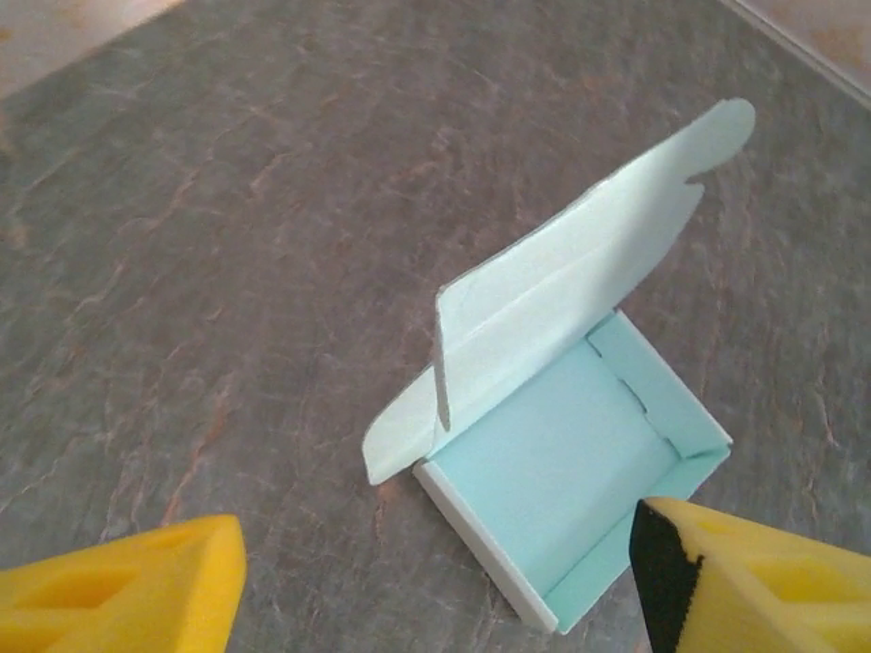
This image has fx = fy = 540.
Estimate the lid's position minus the fingertip point, component-wise along the camera axes x right, y up, z forward, in cm.
Answer:
(3.0, 4.0, 10.8)
